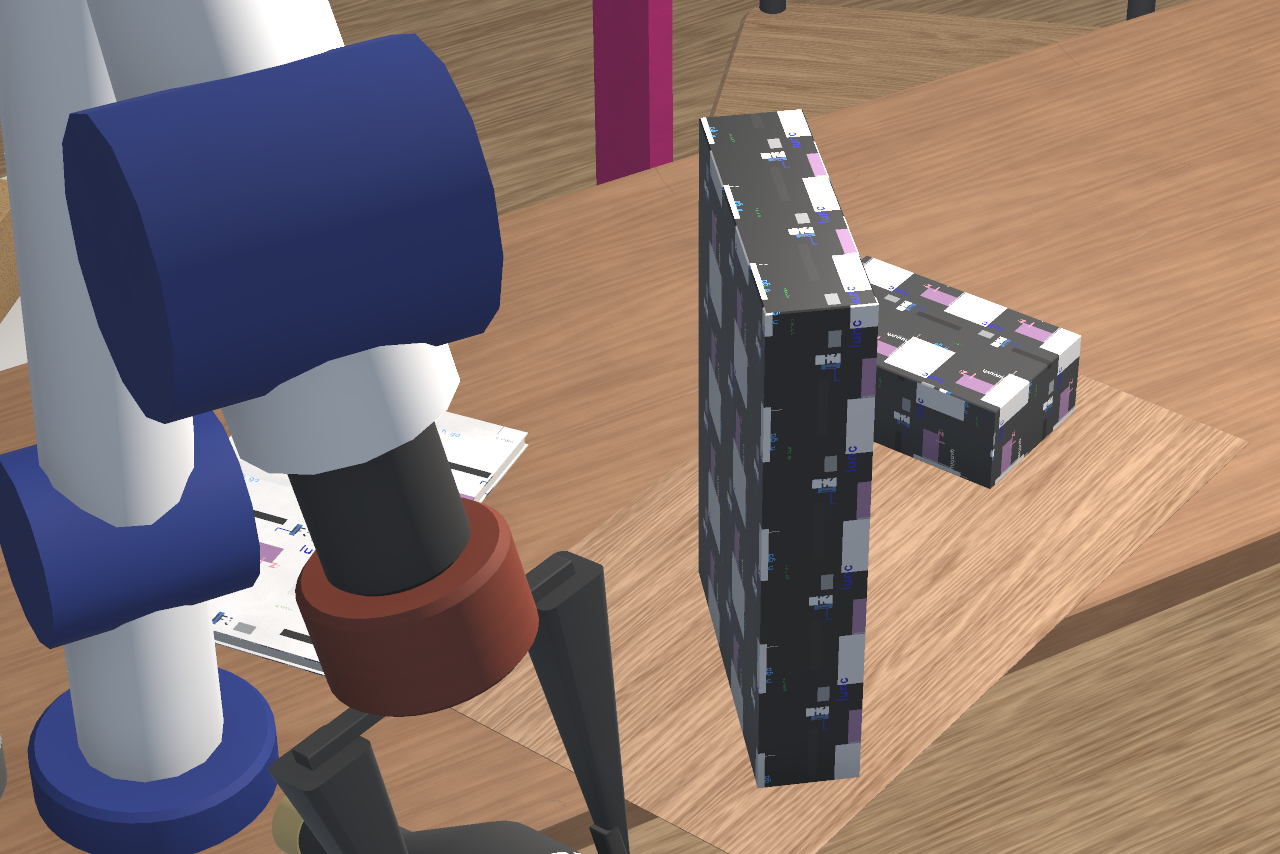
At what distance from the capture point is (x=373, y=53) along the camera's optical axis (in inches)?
38.91

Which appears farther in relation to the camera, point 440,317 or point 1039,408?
point 1039,408

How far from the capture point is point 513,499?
1912 mm

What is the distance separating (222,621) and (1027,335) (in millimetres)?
529

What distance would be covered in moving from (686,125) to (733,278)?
2.41 meters

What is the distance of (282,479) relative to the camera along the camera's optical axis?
191.4cm

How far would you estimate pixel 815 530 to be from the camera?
1599 mm

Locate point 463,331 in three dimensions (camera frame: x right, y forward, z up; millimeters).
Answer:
(-57, 1008, 31)

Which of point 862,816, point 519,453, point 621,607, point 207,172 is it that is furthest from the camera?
point 862,816

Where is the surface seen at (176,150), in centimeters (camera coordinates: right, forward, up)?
(-14.0, 94.6, 8.3)

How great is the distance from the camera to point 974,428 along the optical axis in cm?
189.7

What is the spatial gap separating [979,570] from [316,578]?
843mm

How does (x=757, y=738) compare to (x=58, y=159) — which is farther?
(x=757, y=738)

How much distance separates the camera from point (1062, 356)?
76.13 inches

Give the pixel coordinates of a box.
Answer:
(784, 443)

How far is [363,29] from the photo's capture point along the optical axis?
166.05 inches

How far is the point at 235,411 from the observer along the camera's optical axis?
1005 mm

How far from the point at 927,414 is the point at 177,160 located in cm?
102.3
